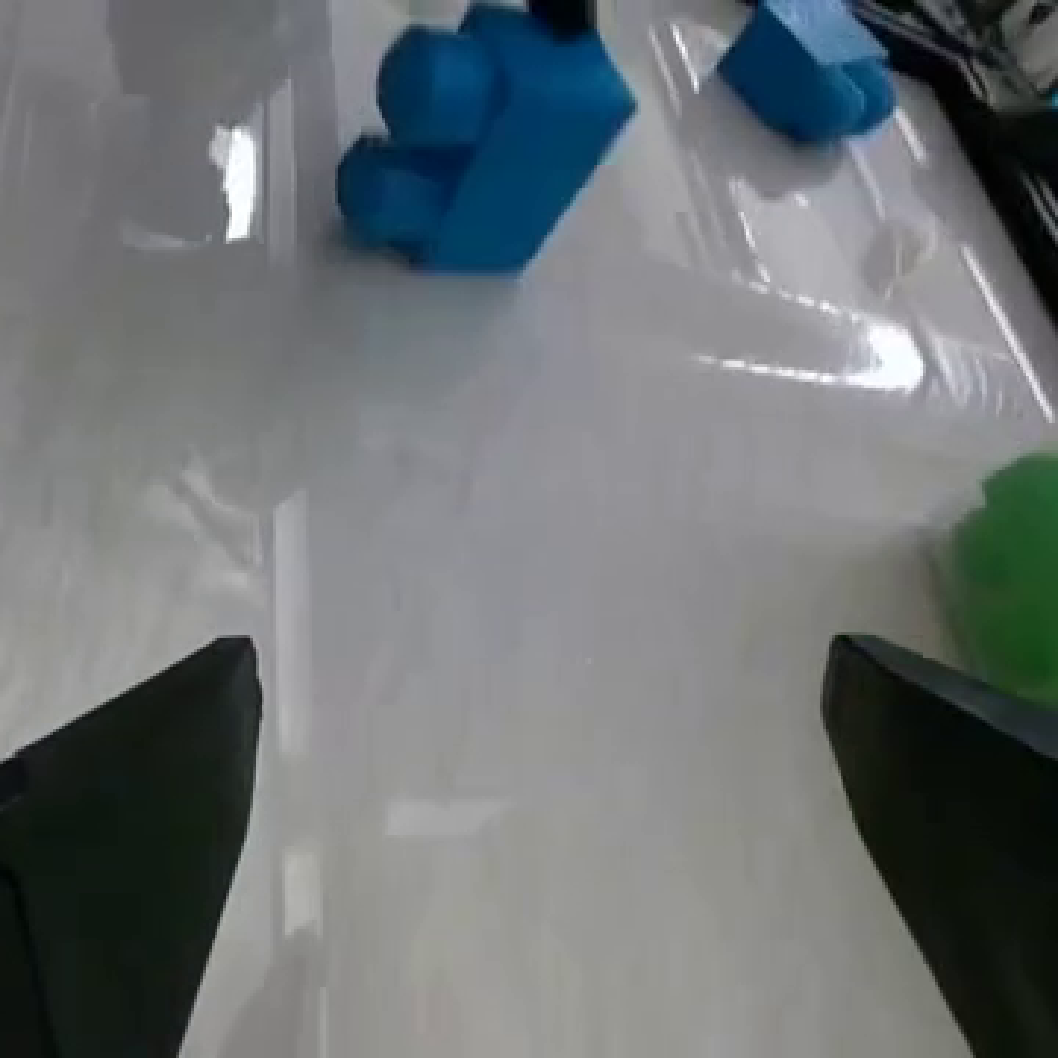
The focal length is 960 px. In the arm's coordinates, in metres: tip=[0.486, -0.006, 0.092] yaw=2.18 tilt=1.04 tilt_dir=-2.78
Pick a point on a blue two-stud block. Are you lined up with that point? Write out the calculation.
Blue two-stud block: pixel (506, 104)
Spot straight below the gripper: (316, 892)
Gap right in the picture ≈ 0.012 m
Gap up in the picture ≈ 0.168 m
Picture right, in the arm's axes = (cos(yaw), sin(yaw)) = (cos(2.18), sin(2.18)) = (-0.572, 0.820)
Picture up, in the arm's axes = (-sin(yaw), cos(yaw)) = (-0.820, -0.572)
Move = gap right × picture right + gap up × picture up = 0.012 × (-0.572, 0.820) + 0.168 × (-0.820, -0.572) = (-0.145, -0.086) m
Target = tip + move = (0.486, -0.006) + (-0.145, -0.086) = (0.341, -0.092) m
Distance to move = √((-0.145)² + (-0.086)²) = 0.169 m
Lined up (within 0.02 m)? 0.169 ≥ 0.02, so no
